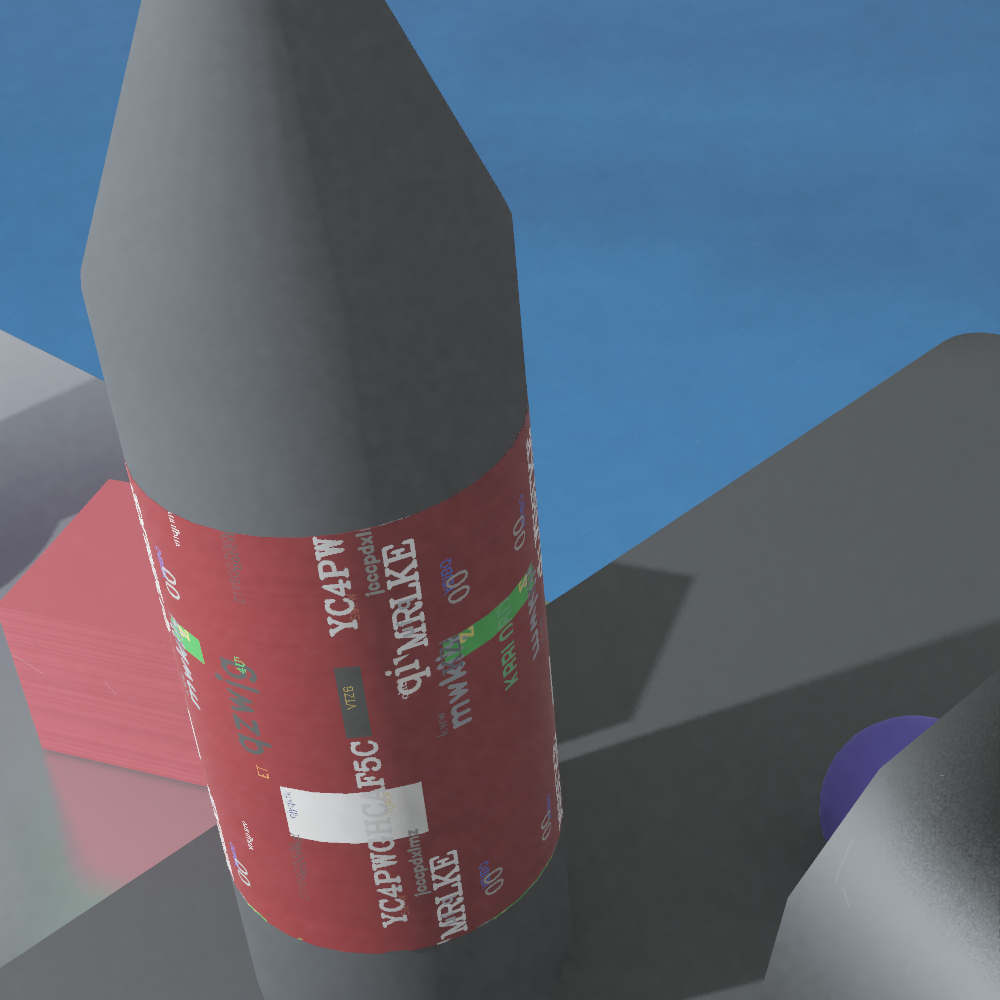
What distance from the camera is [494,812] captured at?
0.354 metres

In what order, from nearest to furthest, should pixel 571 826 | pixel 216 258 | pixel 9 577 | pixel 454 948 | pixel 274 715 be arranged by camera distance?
pixel 216 258 < pixel 274 715 < pixel 454 948 < pixel 571 826 < pixel 9 577

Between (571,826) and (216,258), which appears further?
(571,826)

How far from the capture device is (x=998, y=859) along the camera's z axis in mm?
172

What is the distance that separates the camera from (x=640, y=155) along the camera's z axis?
2174 mm

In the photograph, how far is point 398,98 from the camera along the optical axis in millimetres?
280

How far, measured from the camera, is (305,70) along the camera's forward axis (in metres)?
0.269

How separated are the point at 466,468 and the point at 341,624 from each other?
36 millimetres

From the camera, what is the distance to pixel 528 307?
74.92 inches

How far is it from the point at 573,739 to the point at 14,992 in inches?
6.03

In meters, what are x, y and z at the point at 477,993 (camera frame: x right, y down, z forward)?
(-0.005, 0.107, 0.380)

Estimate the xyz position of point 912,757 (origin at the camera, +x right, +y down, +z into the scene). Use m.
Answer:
(0.043, 0.027, 0.183)

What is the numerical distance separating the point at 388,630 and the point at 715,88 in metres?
2.100

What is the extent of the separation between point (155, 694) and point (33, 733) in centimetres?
5.8

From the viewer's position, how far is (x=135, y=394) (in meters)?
0.295

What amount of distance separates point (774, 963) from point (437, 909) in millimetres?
176

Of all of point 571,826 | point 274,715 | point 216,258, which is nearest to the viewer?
point 216,258

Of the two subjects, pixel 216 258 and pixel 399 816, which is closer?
pixel 216 258

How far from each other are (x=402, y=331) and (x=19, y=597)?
8.20 inches

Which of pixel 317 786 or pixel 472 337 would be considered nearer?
pixel 472 337

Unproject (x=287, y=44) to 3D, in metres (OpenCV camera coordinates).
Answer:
(-0.032, -0.069, 0.268)

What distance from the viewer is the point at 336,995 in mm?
377

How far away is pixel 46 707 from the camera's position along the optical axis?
46.9 centimetres
